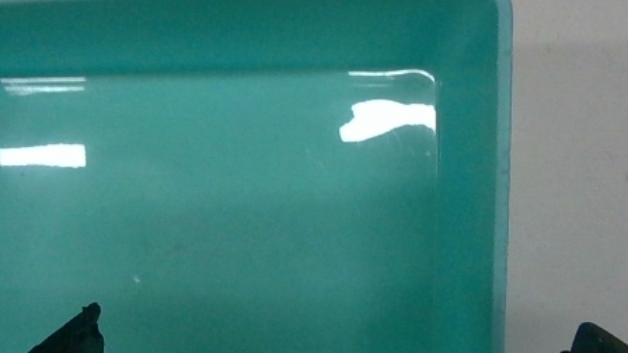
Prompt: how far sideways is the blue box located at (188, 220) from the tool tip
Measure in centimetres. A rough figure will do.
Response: 6 cm to the left

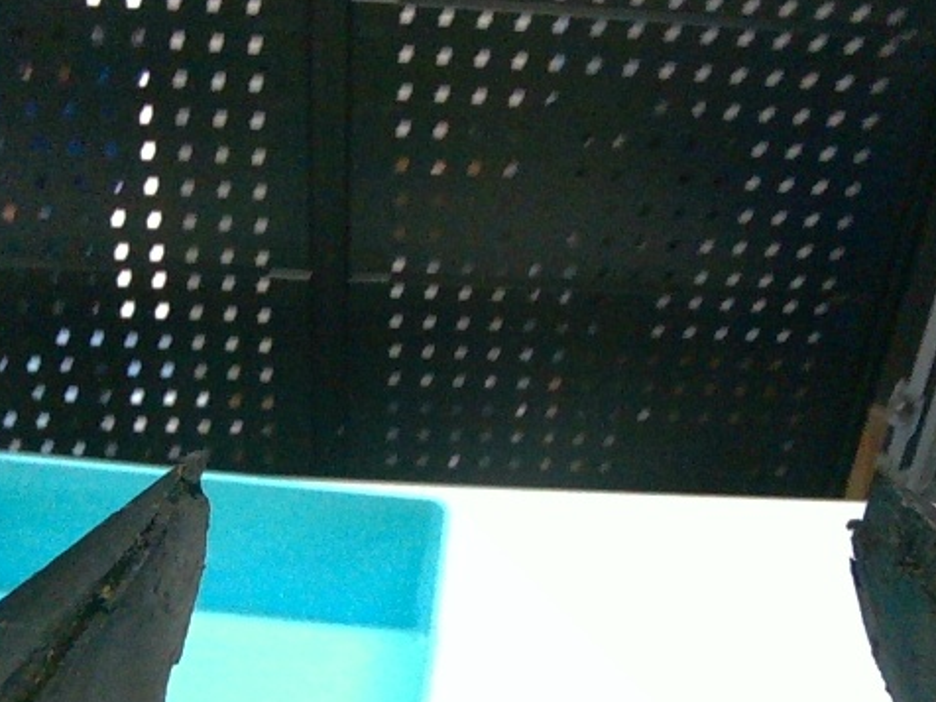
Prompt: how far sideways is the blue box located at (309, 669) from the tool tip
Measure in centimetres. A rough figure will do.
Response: 10 cm to the left

